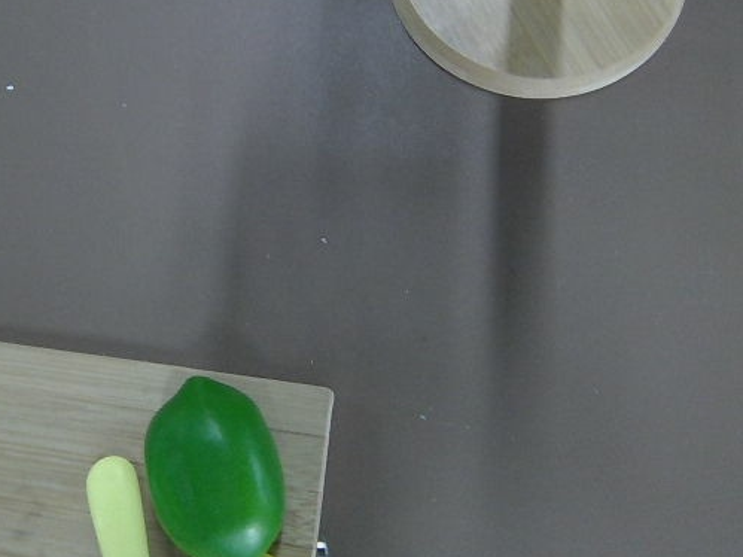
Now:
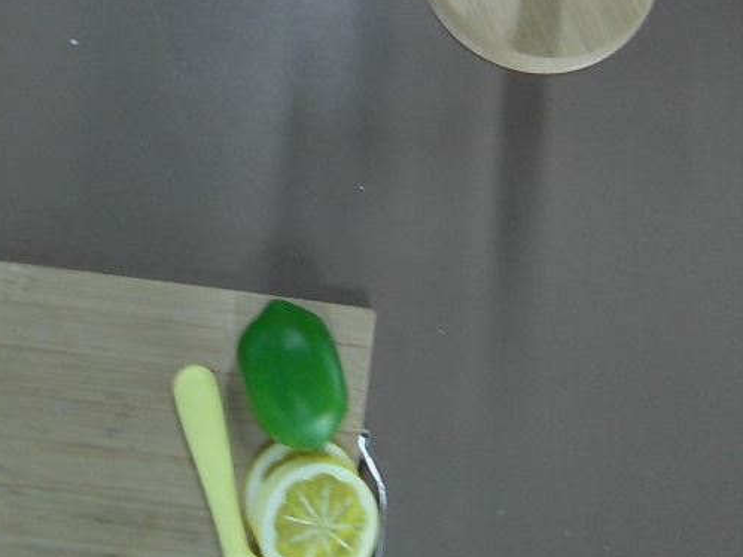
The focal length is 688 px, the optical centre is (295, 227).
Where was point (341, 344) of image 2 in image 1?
[288, 433]
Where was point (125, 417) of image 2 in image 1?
[34, 515]
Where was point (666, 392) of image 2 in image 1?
[723, 495]
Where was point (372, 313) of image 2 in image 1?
[329, 393]
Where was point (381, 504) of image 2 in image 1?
out of view
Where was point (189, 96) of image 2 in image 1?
[130, 142]
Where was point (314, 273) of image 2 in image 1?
[267, 342]
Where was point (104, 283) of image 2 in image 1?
[19, 356]
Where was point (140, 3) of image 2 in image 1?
[81, 45]
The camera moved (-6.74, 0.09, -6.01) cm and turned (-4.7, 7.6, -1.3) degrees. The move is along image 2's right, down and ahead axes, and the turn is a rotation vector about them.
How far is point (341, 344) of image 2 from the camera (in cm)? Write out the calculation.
In image 1: (288, 433)
Lens distortion: small
Without the rotation = (288, 433) rotated by (4.7, -7.6, 1.3) degrees = (193, 373)
Disparity in x = 193 − 341 = -148 px
Pixels from centre = 193 − 295 = -102 px
Depth = (focal length × move right − pixels from centre × move ahead) ÷ disparity = (688 × (-6.74) − (-102) × (-6.01)) ÷ (-148) = (-4637.12 − 613.02) ÷ (-148) = -5250.14 ÷ (-148) = 35.5 cm
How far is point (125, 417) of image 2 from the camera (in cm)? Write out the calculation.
In image 1: (34, 515)
Lens distortion: small
Without the rotation = (34, 515) rotated by (4.7, -7.6, 1.3) degrees = (-73, 459)
Disparity in x = -73 − 125 = -198 px
Pixels from centre = -73 − 295 = -368 px
Depth = (focal length × move right − pixels from centre × move ahead) ÷ disparity = (688 × (-6.74) − (-368) × (-6.01)) ÷ (-198) = (-4637.12 − 2211.68) ÷ (-198) = -6848.8 ÷ (-198) = 34.6 cm
